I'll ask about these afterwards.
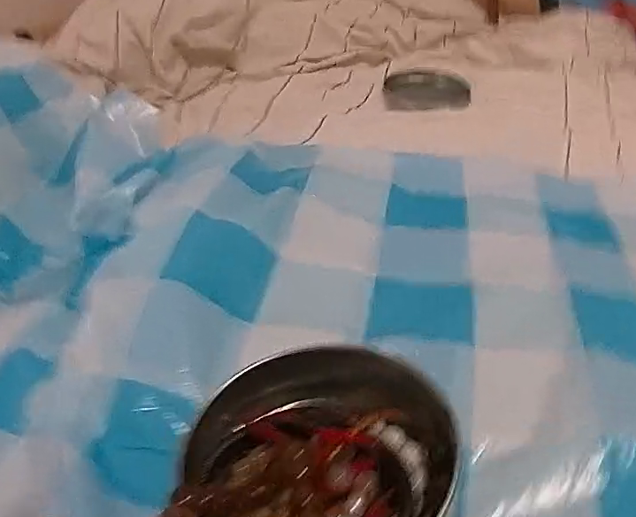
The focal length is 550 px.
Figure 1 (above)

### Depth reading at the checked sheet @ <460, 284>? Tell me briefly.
301 mm.

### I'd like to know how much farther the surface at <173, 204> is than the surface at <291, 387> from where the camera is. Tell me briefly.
Depth difference is 107 mm.

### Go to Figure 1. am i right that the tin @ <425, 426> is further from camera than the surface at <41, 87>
No

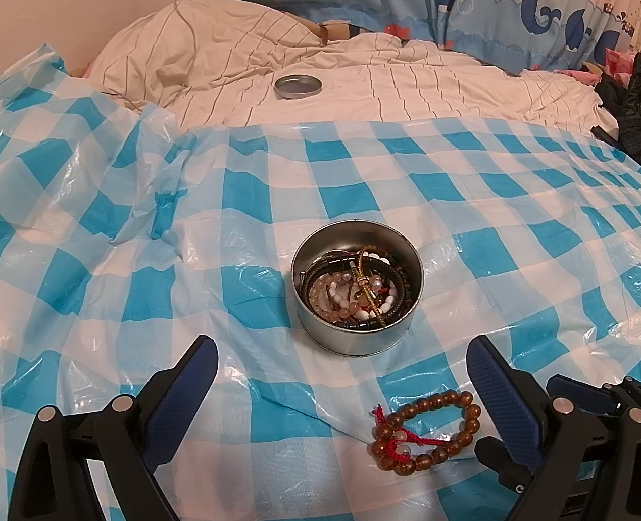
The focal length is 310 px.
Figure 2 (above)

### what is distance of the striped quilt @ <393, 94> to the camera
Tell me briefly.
I'd estimate 579 mm.

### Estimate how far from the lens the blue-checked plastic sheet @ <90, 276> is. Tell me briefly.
Roughly 252 mm.

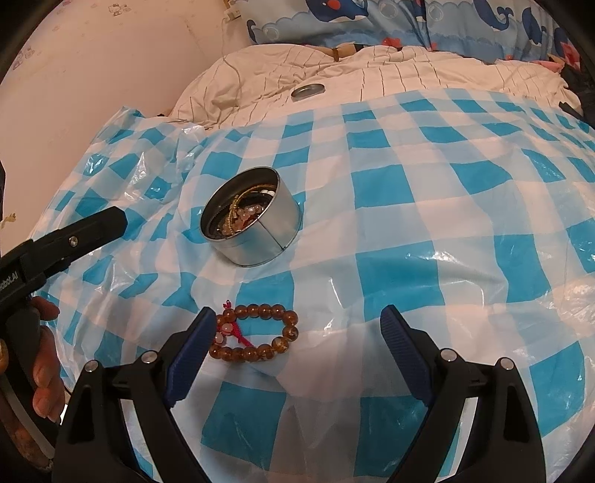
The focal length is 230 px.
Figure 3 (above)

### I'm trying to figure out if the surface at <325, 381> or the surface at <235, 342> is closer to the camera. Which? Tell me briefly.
Pretty sure it's the surface at <325, 381>.

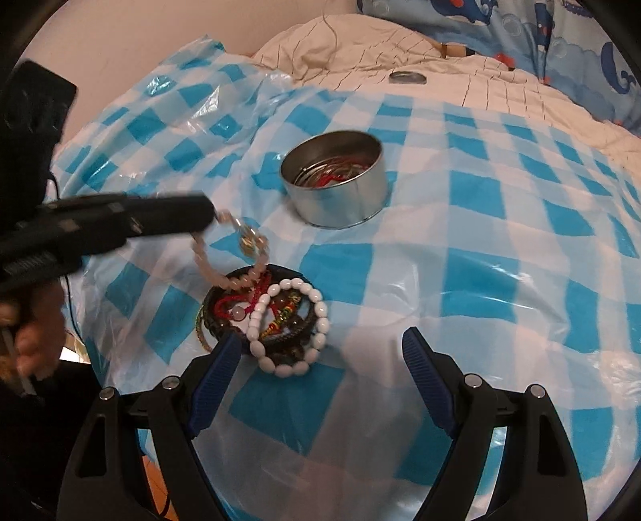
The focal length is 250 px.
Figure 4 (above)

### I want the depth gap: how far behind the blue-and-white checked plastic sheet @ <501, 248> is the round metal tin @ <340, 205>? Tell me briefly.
Just about 49 mm.

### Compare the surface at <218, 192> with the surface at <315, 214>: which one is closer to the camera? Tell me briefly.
The closer one is the surface at <315, 214>.

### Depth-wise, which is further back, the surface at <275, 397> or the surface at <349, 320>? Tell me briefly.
It would be the surface at <349, 320>.

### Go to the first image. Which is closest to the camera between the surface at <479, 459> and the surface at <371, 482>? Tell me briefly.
The surface at <371, 482> sits closer.

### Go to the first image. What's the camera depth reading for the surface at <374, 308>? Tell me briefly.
288 mm or so.

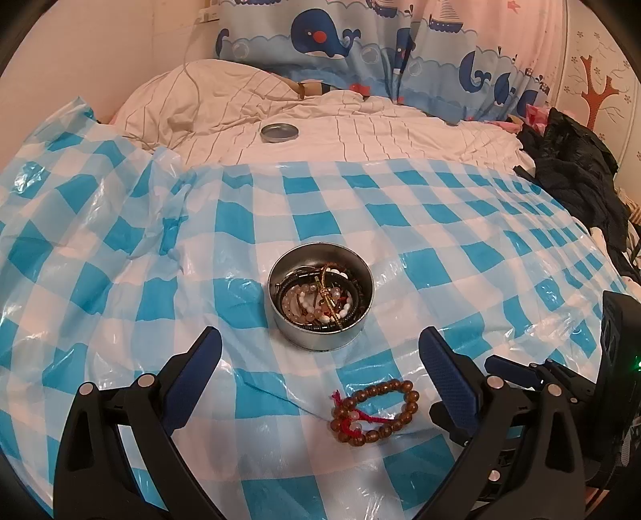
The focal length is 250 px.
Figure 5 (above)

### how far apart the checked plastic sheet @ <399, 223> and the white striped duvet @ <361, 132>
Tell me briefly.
Just about 425 mm.

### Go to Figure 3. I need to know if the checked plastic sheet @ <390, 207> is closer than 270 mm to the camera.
Yes

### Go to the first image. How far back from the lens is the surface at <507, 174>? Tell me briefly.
418 mm.

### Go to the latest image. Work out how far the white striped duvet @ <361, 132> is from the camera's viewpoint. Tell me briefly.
Maybe 633 mm.

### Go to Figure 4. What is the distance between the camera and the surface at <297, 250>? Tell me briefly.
It's roughly 210 mm from the lens.

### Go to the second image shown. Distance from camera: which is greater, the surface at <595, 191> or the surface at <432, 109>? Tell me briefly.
The surface at <432, 109> is further away.

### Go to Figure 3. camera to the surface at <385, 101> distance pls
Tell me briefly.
Maybe 347 mm.

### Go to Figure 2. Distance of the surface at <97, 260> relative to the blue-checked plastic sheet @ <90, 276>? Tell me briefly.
Approximately 21 mm.

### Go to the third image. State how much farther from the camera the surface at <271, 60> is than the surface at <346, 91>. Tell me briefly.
Estimated 229 mm.

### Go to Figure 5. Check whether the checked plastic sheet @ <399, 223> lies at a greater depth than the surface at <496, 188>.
No

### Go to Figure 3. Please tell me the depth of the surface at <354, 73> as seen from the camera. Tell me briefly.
It's about 537 mm away.

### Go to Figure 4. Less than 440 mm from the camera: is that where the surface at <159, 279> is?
Yes

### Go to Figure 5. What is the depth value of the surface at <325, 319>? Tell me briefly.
I'd say 216 mm.

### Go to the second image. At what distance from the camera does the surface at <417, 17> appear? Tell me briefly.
Somewhere near 742 mm.

